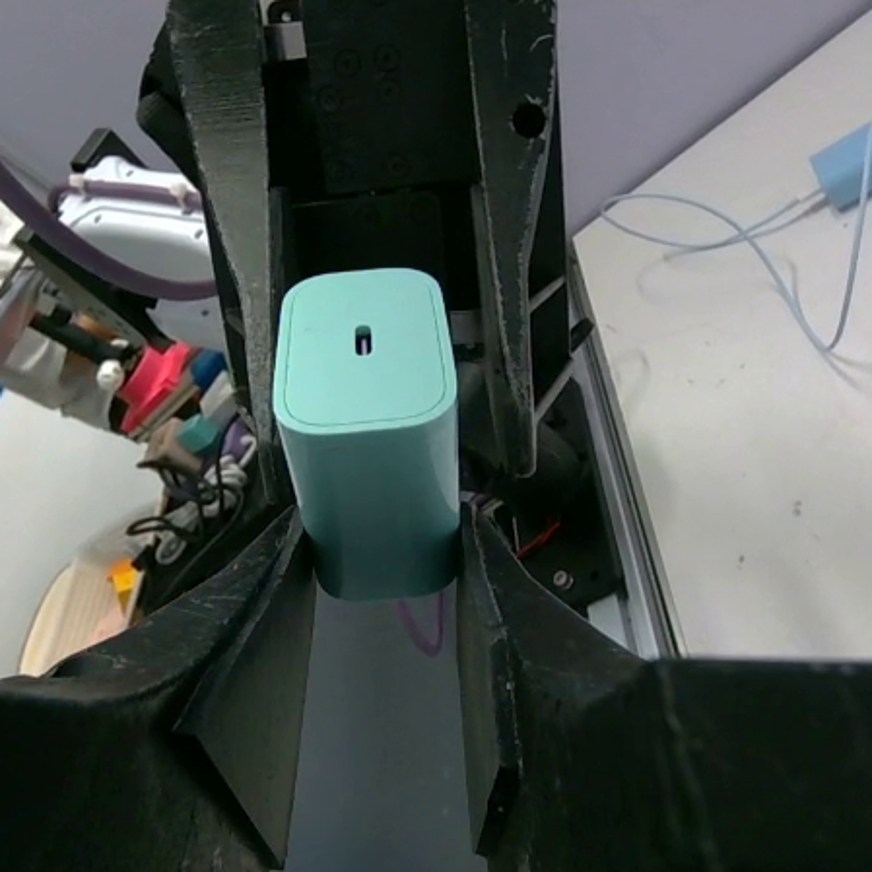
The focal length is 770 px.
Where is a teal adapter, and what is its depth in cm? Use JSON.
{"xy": [366, 385], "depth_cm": 11.4}
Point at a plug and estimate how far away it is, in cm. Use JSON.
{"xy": [836, 164], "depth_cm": 50.3}
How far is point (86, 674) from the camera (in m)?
0.070
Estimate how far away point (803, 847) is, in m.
0.029
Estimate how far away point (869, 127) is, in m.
0.497
